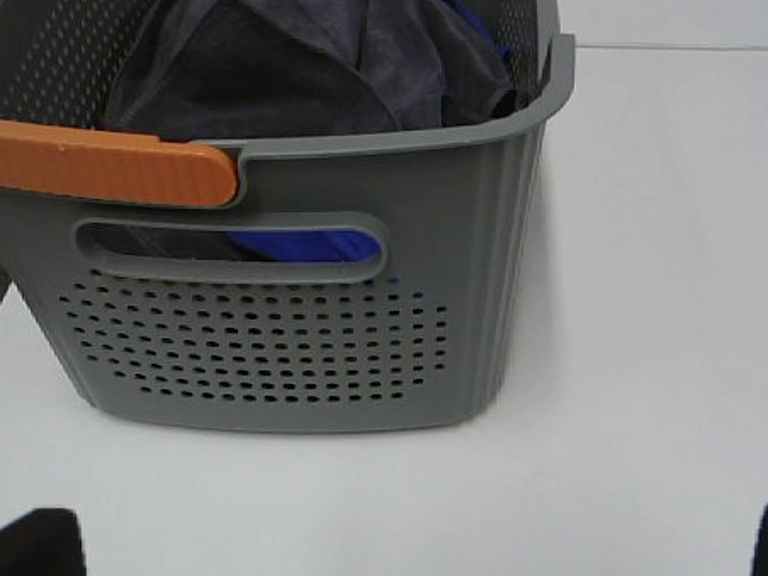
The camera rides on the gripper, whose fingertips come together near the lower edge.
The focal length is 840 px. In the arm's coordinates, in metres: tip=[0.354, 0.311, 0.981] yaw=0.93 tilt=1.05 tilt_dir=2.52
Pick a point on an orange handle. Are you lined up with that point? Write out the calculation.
Orange handle: pixel (50, 145)
Where the gripper would land if it went straight down: below the image
Error right in the image ≈ -0.124 m
Error up in the image ≈ 0.180 m
Image right, in the arm's axes = (cos(yaw), sin(yaw)) = (cos(0.93), sin(0.93)) = (0.598, 0.802)
Image up, in the arm's axes = (-sin(yaw), cos(yaw)) = (-0.802, 0.598)
Move = error right × image right + error up × image up = -0.124 × (0.598, 0.802) + 0.180 × (-0.802, 0.598) = (-0.219, 0.008) m
Goal = tip + move = (0.354, 0.311) + (-0.219, 0.008) = (0.135, 0.319) m
Length of the move = √((-0.219)² + 0.008²) = 0.219 m
Lined up (within 0.02 m)? 0.219 ≥ 0.02, so no
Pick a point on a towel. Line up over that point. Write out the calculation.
Towel: pixel (288, 58)
Where the gripper would land if it went straight down: below the image
Error right in the image ≈ -0.072 m
Error up in the image ≈ 0.356 m
Image right, in the arm's axes = (cos(yaw), sin(yaw)) = (cos(0.93), sin(0.93)) = (0.598, 0.802)
Image up, in the arm's axes = (-sin(yaw), cos(yaw)) = (-0.802, 0.598)
Move = error right × image right + error up × image up = -0.072 × (0.598, 0.802) + 0.356 × (-0.802, 0.598) = (-0.329, 0.155) m
Goal = tip + move = (0.354, 0.311) + (-0.329, 0.155) = (0.025, 0.466) m
Length of the move = √((-0.329)² + 0.155²) = 0.364 m
Lined up before the move (within 0.02 m)? 0.364 ≥ 0.02, so no
